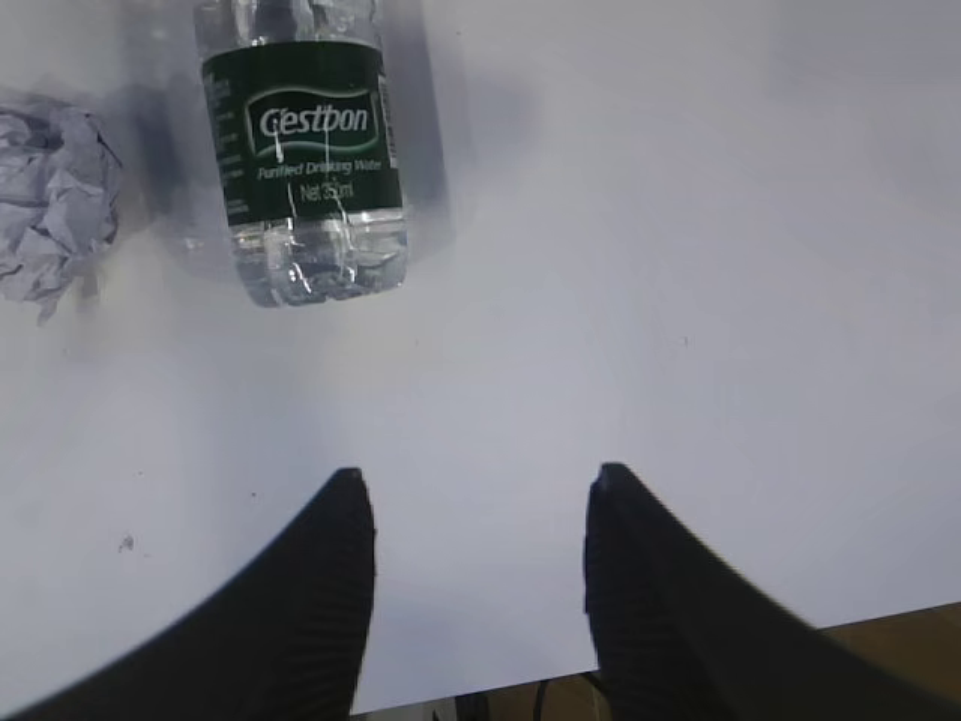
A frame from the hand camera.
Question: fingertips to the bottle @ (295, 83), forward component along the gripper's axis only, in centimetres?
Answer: about 14.5 cm

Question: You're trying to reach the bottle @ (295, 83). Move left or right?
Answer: left

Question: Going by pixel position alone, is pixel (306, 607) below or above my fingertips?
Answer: below

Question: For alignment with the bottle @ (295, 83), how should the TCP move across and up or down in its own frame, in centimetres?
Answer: 5.4 cm left, 4.8 cm up

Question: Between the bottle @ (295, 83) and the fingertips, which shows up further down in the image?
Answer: the fingertips

